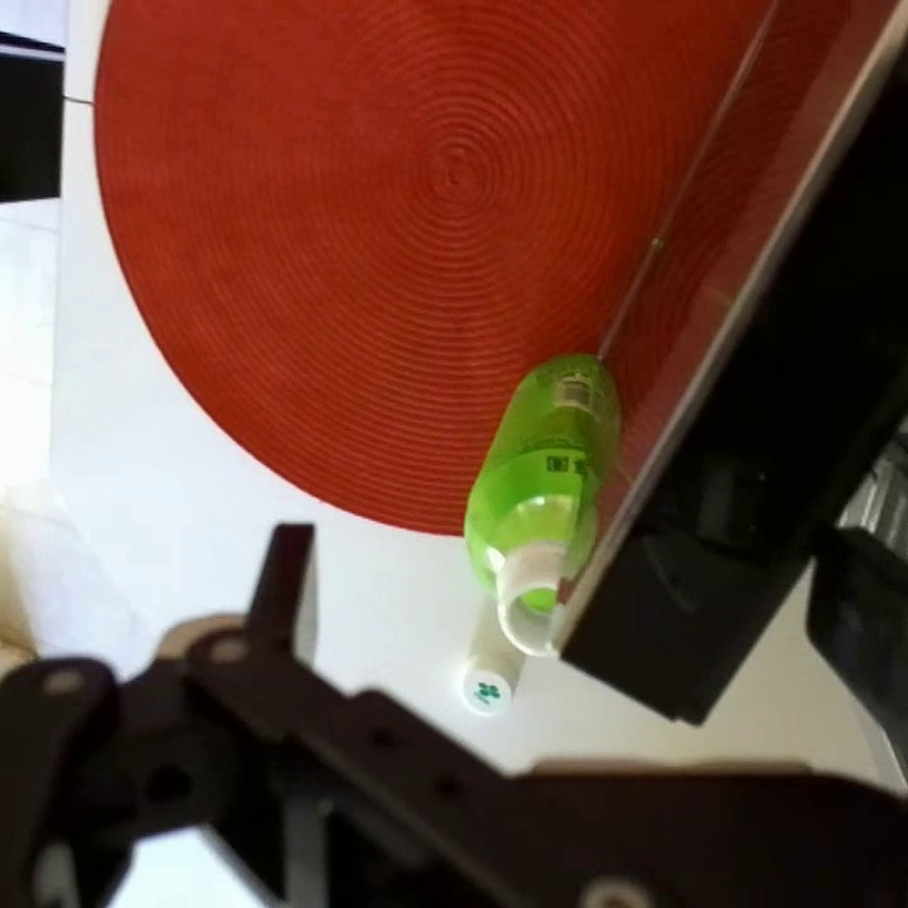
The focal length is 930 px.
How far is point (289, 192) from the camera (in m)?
0.455
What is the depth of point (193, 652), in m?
0.114
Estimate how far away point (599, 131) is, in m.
0.414
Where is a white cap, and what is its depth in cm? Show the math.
Location: (530, 571)
Edge pixels: (528, 654), (532, 543)
Apparent span = sqrt((532 - 528)^2 + (654 - 543)^2) = 111 px
Real span: about 3.3 cm
Depth = focal length * real span / apparent span = 930 * 3.3 / 111 = 27.6 cm
